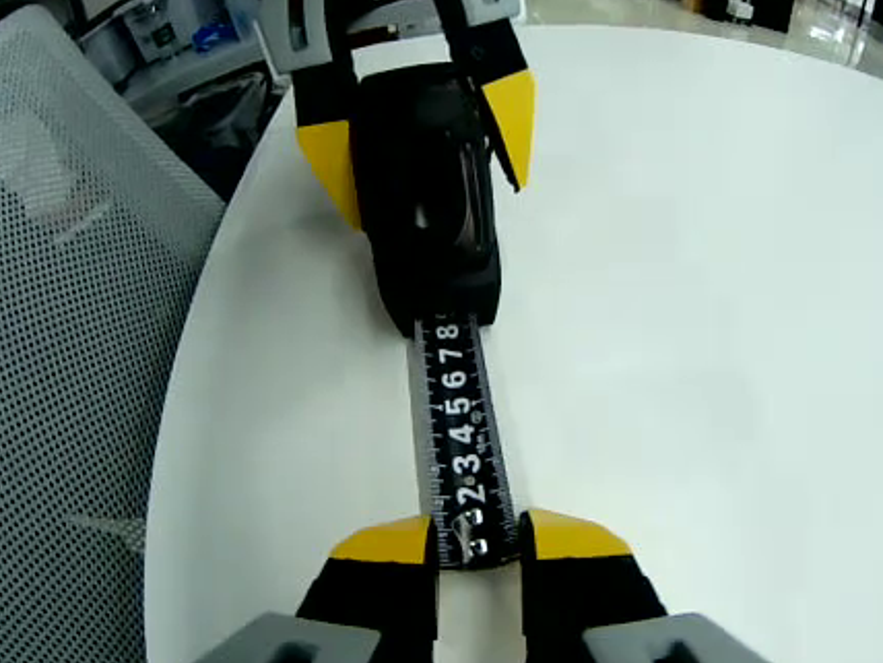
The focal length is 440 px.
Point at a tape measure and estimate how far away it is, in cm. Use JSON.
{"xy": [465, 480], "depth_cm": 12.1}
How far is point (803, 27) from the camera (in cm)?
309.7
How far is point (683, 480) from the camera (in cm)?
12.8
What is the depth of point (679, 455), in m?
0.134
